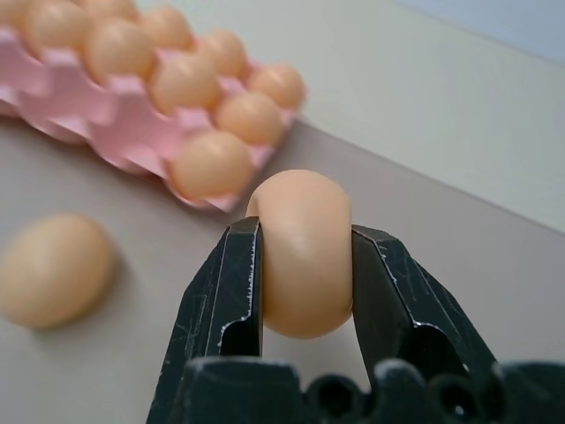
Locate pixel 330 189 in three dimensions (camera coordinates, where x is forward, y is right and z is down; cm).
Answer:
(10.3, 1.6, -0.7)

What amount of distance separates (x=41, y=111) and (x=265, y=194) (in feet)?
0.554

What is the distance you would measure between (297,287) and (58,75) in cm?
21.1

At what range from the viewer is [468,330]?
62 mm

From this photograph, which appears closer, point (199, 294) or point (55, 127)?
point (199, 294)

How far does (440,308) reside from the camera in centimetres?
6.4

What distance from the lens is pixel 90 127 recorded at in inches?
7.55

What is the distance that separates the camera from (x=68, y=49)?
219 mm

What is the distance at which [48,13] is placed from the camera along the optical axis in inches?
8.79

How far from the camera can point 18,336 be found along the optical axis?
14.4 centimetres

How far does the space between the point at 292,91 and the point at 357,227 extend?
0.537 feet

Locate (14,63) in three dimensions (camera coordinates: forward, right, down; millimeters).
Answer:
(216, -165, -93)

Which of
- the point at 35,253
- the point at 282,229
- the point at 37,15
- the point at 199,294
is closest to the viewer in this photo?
the point at 199,294

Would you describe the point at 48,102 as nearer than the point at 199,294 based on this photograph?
No

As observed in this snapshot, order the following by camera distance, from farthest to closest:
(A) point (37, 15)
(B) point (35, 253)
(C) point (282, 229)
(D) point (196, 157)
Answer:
(A) point (37, 15), (D) point (196, 157), (B) point (35, 253), (C) point (282, 229)

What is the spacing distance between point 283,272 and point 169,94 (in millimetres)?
165

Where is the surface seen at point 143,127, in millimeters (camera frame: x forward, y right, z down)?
(202, -78, -49)

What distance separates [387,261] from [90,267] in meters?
0.118

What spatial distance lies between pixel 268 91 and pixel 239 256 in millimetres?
181

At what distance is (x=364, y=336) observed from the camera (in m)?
0.079

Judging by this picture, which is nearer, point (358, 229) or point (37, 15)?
point (358, 229)

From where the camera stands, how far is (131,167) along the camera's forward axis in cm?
18.7

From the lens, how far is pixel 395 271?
2.77 inches
